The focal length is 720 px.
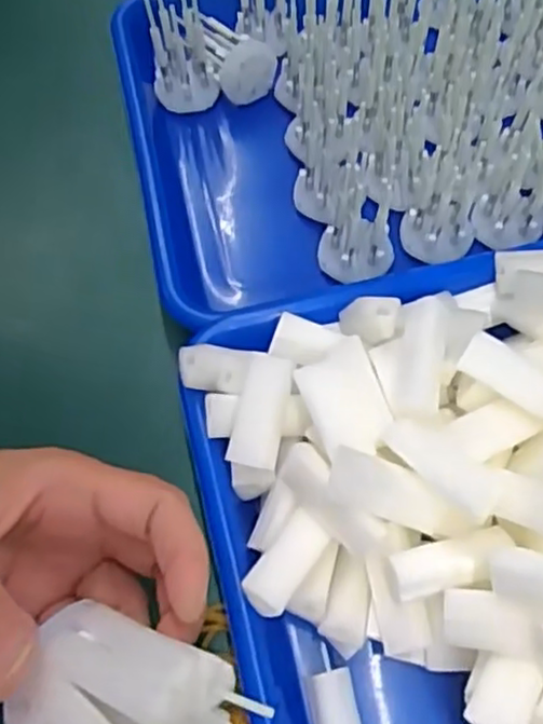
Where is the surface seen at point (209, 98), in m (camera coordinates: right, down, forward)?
(-0.036, -0.161, 0.423)

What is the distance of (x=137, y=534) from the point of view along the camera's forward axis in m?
0.264

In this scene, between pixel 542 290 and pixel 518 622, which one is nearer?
pixel 518 622

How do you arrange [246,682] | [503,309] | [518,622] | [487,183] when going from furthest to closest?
[487,183] > [503,309] > [246,682] > [518,622]

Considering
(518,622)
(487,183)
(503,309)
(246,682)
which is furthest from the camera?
(487,183)

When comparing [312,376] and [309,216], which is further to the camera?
[309,216]

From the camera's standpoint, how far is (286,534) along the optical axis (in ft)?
0.936

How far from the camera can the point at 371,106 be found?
40.0 cm

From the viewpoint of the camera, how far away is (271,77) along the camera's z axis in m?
0.422

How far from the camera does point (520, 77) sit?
0.406 meters

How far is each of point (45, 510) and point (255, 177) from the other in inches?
8.89

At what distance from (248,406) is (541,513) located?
12.2cm

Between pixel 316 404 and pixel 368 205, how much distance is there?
151 mm

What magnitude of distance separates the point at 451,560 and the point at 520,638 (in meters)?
0.033

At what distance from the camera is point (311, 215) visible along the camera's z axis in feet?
1.276

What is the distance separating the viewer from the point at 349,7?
1.343ft

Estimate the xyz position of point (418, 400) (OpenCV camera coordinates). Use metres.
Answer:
(0.060, 0.014, 0.287)

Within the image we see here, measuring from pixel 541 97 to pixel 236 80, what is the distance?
0.603ft

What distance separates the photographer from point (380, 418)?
0.925 feet

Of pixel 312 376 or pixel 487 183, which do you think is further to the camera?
pixel 487 183

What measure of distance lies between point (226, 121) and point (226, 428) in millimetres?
210

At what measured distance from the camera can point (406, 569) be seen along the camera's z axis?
0.264 m

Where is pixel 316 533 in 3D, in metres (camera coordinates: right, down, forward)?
(0.019, 0.064, 0.284)
